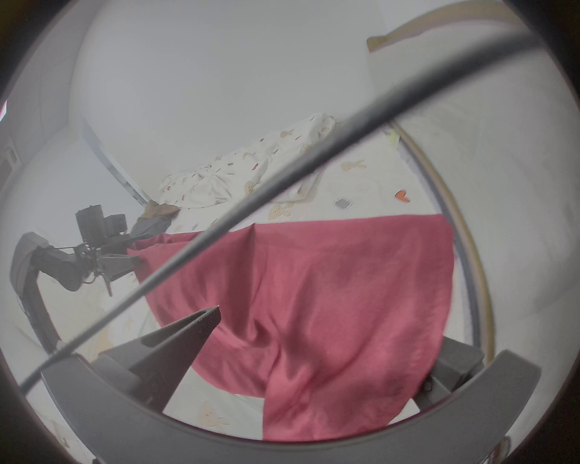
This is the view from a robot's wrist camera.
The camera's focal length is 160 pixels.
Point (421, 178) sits 0.312 metres from the camera.
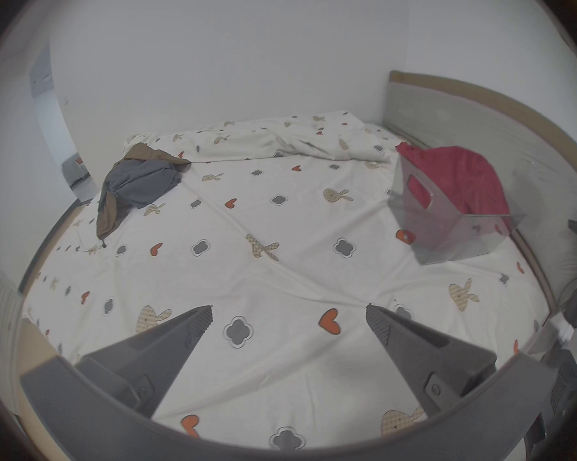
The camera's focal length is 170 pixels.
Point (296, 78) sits 0.823 metres from the camera.
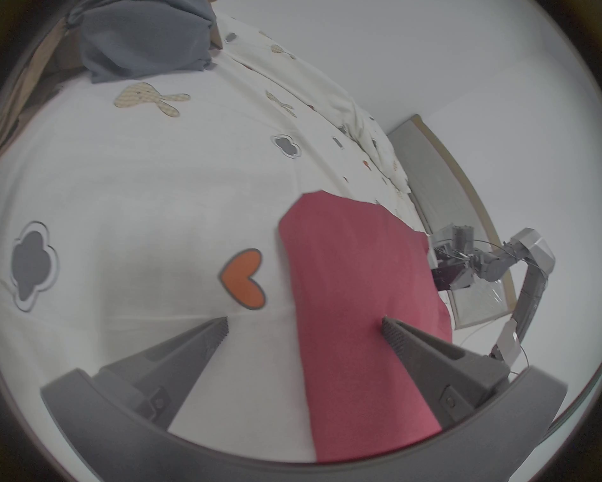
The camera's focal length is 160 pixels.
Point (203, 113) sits 0.136 metres from the camera.
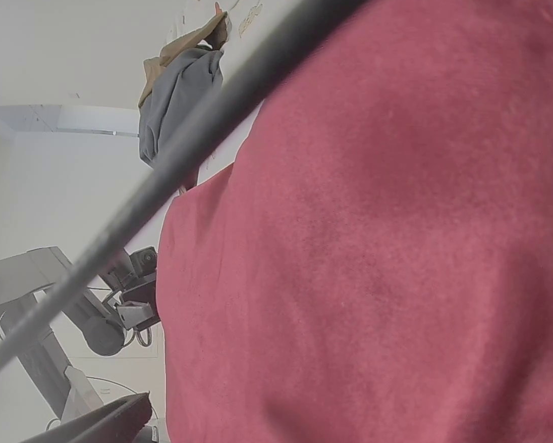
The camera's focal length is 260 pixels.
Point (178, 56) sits 0.481 metres from the camera.
